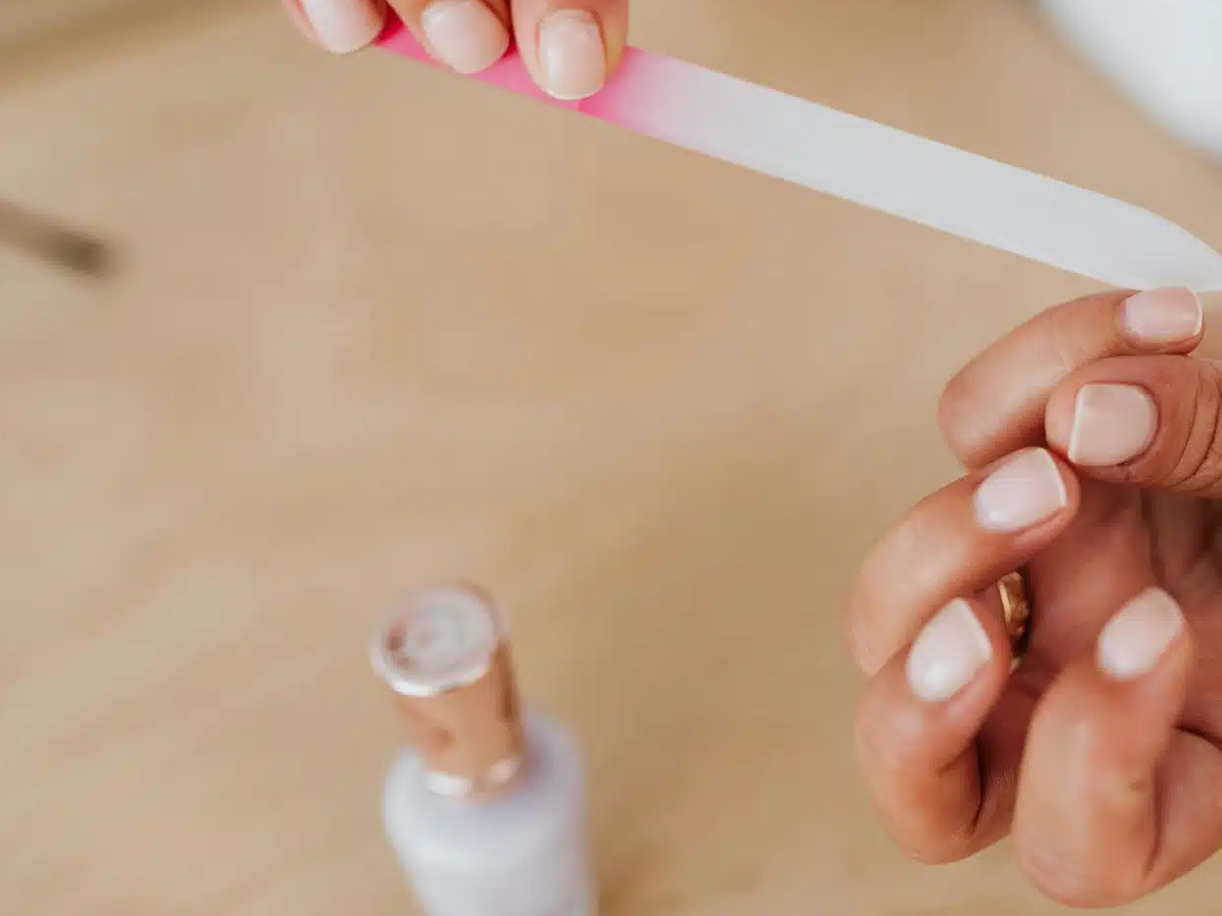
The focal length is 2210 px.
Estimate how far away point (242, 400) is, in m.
0.413
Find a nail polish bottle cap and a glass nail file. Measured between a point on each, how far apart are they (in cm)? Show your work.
Nail polish bottle cap: at (453, 686), depth ≈ 30.3 cm
Glass nail file: at (884, 170), depth ≈ 29.5 cm
Offset in the image plane ≈ 9.2 cm
Depth offset = 30.3 − 29.5 = 0.8 cm
Distance = √(offset in the image plane² + depth offset²) = √(9.2² + 0.8²) = 9.2 cm
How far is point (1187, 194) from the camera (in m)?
0.452
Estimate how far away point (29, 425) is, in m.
0.408
